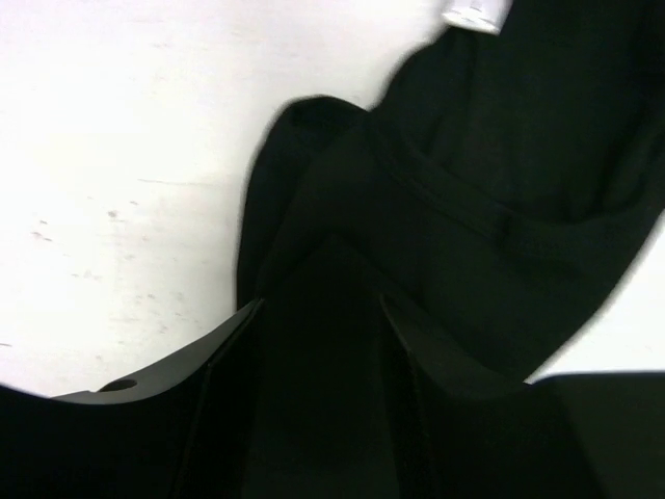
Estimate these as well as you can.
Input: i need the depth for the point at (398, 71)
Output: 16.8 cm
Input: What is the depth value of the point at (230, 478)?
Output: 9.8 cm
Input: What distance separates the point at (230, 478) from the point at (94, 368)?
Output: 14.9 cm
